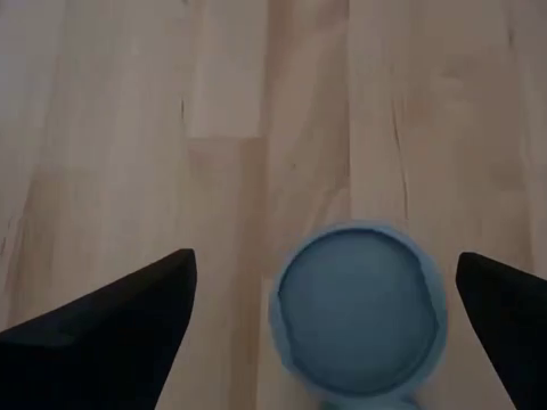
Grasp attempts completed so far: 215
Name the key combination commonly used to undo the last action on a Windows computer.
Ctrl+Z
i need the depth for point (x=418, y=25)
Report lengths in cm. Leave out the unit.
21.9
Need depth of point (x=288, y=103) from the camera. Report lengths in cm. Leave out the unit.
21.8
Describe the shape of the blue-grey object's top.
Its top is round, with a raised rim.
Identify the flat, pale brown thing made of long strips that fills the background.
It is a wooden surface.
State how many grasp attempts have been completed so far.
215 grasp attempts
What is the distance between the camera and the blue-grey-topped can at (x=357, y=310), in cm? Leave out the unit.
14.0
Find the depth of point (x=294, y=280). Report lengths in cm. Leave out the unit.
14.2
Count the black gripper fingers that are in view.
Two
